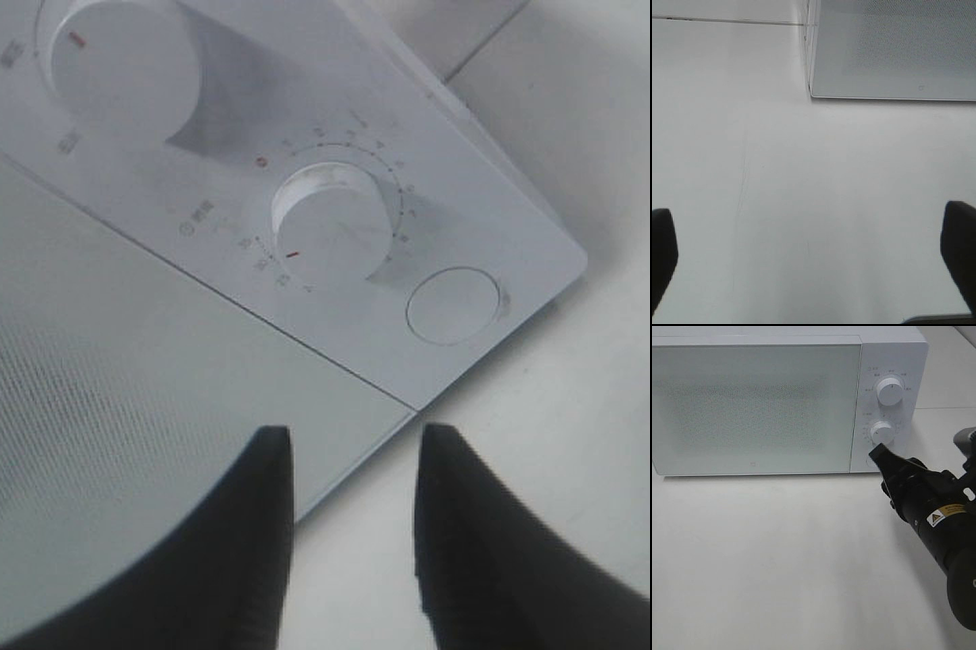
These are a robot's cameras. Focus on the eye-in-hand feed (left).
- Work out how far the round button @ (452, 303) is from the camera's viewpoint. In inches, please.
- 10 in
- Does the round button @ (452, 303) stretch wider than 2 in?
- no
